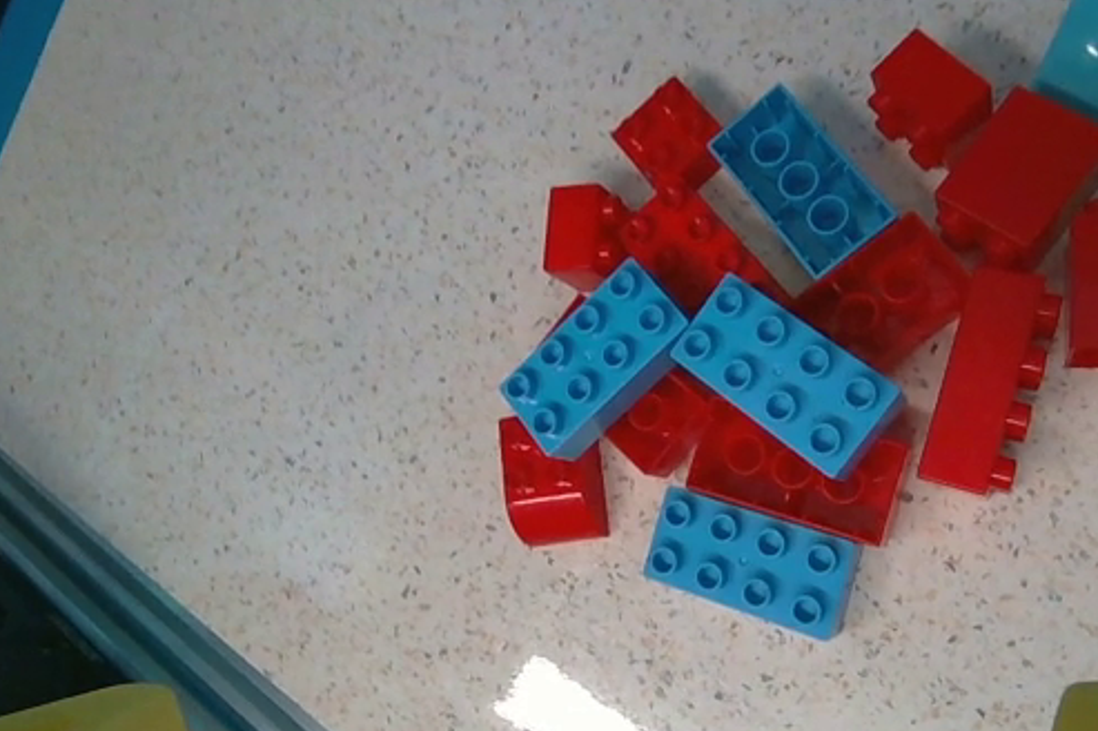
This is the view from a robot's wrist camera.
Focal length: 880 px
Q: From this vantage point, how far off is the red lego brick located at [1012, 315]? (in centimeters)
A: 24.2cm.
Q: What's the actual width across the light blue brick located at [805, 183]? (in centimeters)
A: 3.1cm.
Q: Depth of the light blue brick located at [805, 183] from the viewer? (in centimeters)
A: 28.9cm.
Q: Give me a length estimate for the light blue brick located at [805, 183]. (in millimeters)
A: 61mm.
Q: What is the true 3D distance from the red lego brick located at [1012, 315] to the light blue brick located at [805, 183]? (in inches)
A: 3.2in.
